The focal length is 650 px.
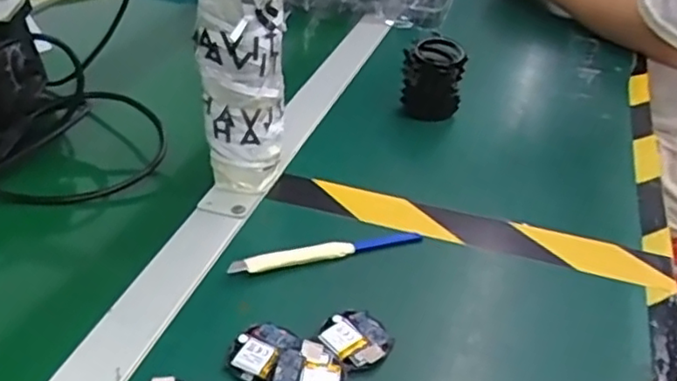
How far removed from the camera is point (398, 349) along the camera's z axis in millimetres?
390

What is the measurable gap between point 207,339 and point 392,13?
56.7 centimetres

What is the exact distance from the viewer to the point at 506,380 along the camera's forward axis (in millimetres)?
383

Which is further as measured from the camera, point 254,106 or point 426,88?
point 426,88

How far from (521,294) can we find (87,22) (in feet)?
2.414

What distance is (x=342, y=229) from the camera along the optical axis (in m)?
0.490

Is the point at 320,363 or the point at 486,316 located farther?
the point at 486,316

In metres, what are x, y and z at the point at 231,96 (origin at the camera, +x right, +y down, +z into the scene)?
(-0.077, -0.068, 0.465)

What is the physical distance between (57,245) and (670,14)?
0.744 metres

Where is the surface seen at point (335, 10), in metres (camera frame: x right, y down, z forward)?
(-0.005, -0.239, 0.854)

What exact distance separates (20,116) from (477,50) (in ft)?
1.936

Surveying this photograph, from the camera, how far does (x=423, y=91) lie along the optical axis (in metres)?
0.626

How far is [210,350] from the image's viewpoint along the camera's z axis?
0.382 metres

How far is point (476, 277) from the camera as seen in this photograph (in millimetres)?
453

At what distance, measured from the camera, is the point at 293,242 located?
0.488 m

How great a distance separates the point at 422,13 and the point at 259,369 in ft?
1.947

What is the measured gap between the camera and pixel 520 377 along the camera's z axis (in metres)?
0.386

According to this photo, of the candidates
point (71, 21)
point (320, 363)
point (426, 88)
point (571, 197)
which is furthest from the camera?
point (71, 21)

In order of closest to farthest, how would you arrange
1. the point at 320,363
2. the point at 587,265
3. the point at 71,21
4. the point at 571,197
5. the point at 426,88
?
the point at 320,363 → the point at 587,265 → the point at 426,88 → the point at 571,197 → the point at 71,21

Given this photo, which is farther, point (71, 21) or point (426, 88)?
point (71, 21)

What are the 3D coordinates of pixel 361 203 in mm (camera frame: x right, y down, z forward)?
(18, 10, 510)

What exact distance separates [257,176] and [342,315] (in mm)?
152

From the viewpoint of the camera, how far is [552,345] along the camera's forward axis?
40.9 cm
